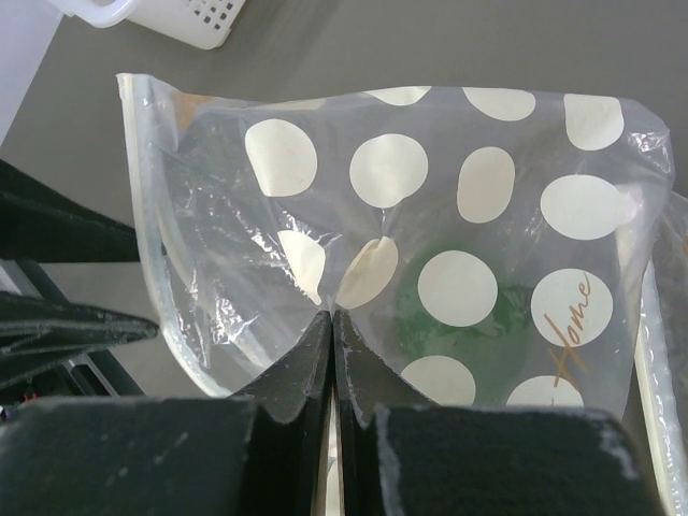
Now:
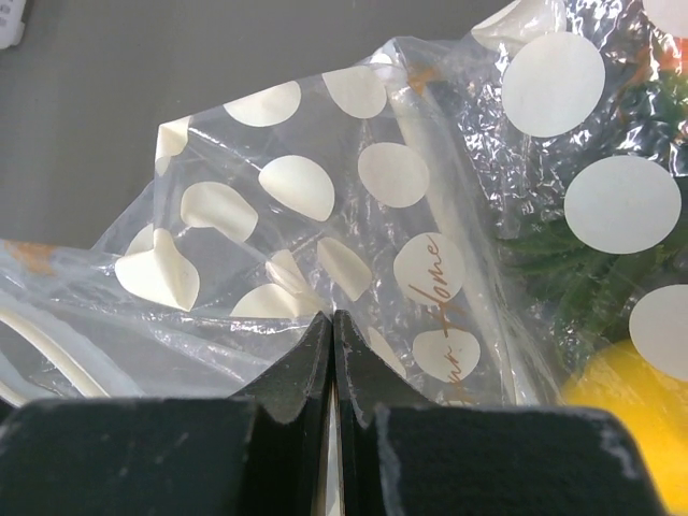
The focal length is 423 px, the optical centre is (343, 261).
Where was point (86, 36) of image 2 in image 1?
[290, 59]
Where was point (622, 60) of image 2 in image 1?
out of view
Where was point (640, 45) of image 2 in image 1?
out of view
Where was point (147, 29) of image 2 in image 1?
[355, 71]
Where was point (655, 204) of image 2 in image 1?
out of view
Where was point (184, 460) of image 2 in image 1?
on the gripper
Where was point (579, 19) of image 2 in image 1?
out of view
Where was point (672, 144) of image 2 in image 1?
out of view
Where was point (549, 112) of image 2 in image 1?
out of view
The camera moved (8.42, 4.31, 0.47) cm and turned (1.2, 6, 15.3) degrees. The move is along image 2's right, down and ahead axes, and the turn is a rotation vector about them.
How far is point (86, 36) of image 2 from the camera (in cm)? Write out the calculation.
Match in image 1: (290, 59)
Lens distortion: small
Without the rotation = (290, 59) rotated by (-1.2, -6, -15.3) degrees = (194, 92)
Disparity in x = 194 - 86 = 108 px
Pixels from centre = 194 - 343 = -149 px
Depth = (focal length * move right - pixels from centre * move ahead) / disparity = (423 * 8.42 - (-149) * 0.47) / 108 = (3561.66 - (-70.03)) / 108 = 3631.69 / 108 = 33.6 cm
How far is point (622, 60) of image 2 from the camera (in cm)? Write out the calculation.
Match in image 1: out of view, so can't triangulate
Estimated depth: about 11.5 cm
